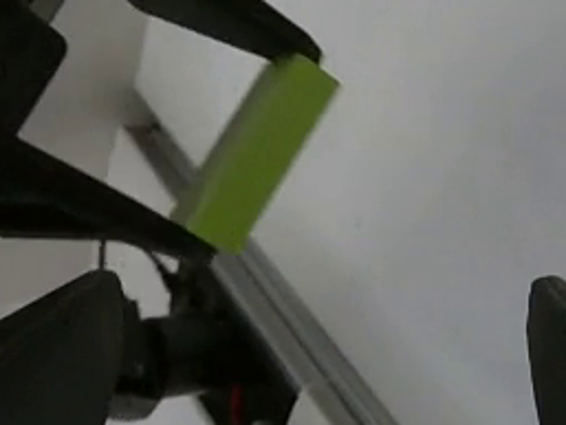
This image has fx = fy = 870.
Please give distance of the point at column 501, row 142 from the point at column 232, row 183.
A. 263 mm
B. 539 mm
A

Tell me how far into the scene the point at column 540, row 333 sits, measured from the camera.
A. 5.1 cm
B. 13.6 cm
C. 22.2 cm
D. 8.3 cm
B

